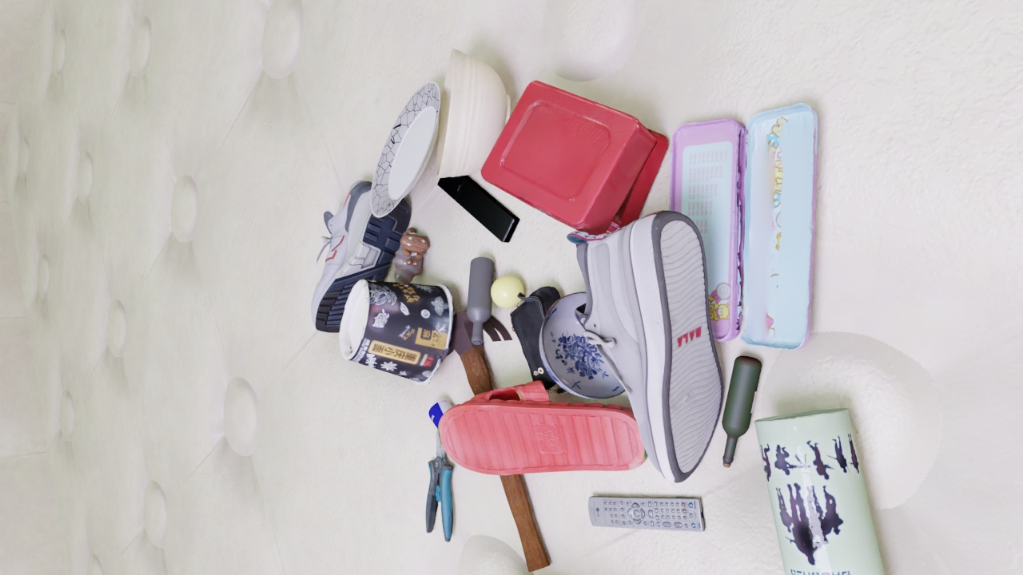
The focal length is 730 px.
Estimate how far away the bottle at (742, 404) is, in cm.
67.9
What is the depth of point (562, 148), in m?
0.716
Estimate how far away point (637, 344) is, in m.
0.644
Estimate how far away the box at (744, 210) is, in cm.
67.6
